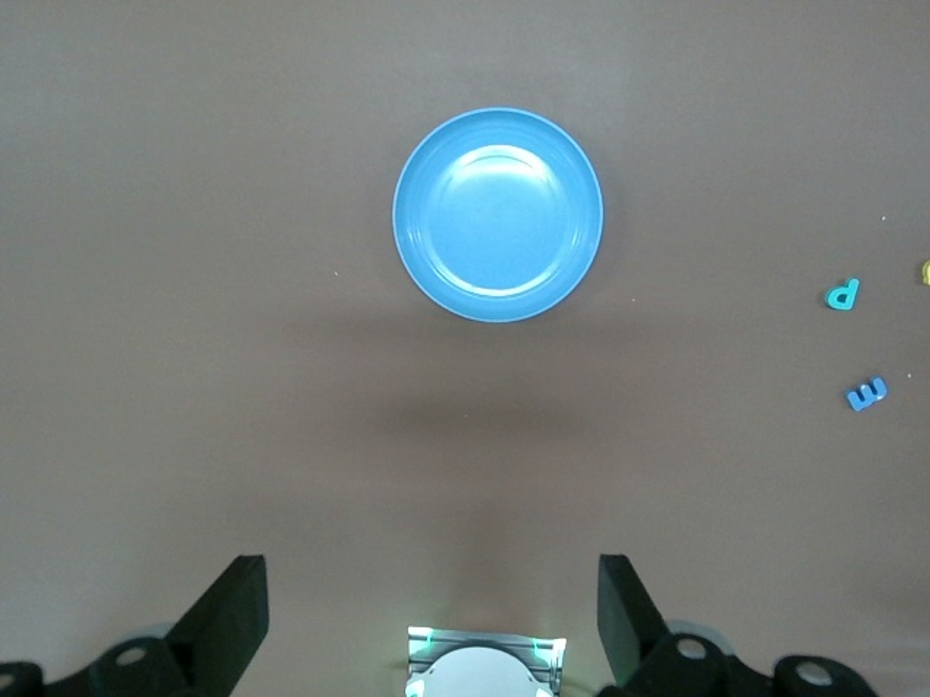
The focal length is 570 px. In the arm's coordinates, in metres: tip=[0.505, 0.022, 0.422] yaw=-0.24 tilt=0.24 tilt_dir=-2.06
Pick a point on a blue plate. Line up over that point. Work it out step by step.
Blue plate: pixel (499, 206)
Spot straight below the gripper: (483, 285)
Error right in the image ≈ 0.015 m
Error up in the image ≈ 0.076 m
Image right, in the arm's axes = (cos(yaw), sin(yaw)) = (cos(-0.24), sin(-0.24)) = (0.971, -0.238)
Image up, in the arm's axes = (-sin(yaw), cos(yaw)) = (0.238, 0.971)
Move = error right × image right + error up × image up = 0.015 × (0.971, -0.238) + 0.076 × (0.238, 0.971) = (0.033, 0.070) m
Goal = tip + move = (0.505, 0.022) + (0.033, 0.070) = (0.538, 0.092) m
Distance to move = √(0.033² + 0.070²) = 0.077 m
Lined up before the move (within 0.02 m)? 0.077 ≥ 0.02, so no
